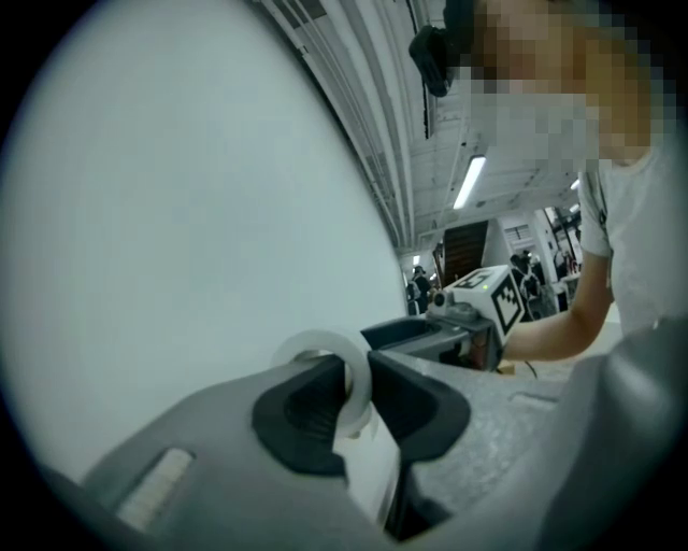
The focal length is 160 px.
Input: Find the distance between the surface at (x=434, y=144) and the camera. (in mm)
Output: 1525 mm
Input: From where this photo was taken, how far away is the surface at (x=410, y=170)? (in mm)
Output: 1567 mm
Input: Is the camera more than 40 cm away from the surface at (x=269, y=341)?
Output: No
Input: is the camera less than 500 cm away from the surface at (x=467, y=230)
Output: Yes
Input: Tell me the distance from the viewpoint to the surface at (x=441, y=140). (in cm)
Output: 145.2 cm
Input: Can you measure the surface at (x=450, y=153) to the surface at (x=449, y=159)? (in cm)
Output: 11.7 cm
